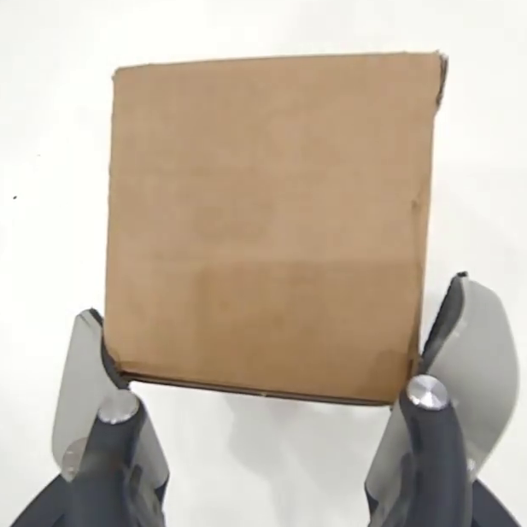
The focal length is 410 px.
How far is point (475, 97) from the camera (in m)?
0.161
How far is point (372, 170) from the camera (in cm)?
9.1
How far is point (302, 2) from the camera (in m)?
0.178
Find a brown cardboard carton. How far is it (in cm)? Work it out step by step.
Pixel: (270, 188)
Edges: (266, 393), (279, 58)
Size in pixels = √((279 - 266)² + (393 - 58)²) = 335 px
Real size ≈ 7.8 cm
Distance from the camera = focal length · real size / size in pixels = 410 · 7.8 / 335 = 9.5 cm
